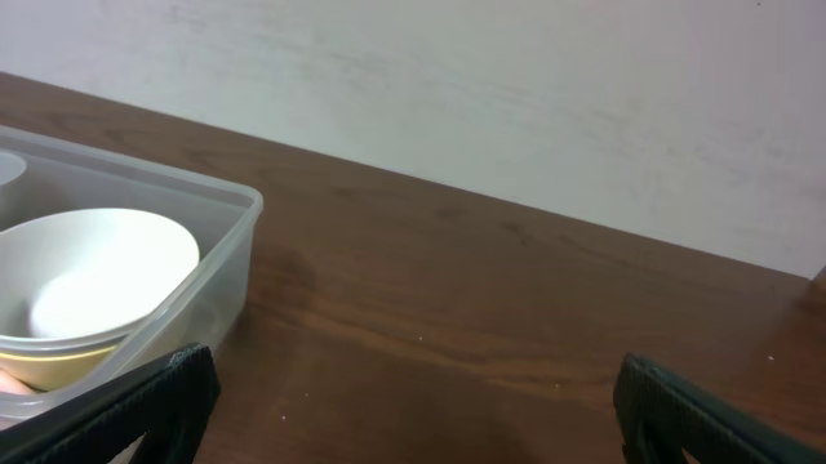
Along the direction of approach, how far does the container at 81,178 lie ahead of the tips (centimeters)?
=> about 21.2 cm
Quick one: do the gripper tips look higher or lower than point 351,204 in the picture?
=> lower
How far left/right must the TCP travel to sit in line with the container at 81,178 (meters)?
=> 0.236 m to the left
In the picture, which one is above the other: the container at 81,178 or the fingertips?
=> the container at 81,178
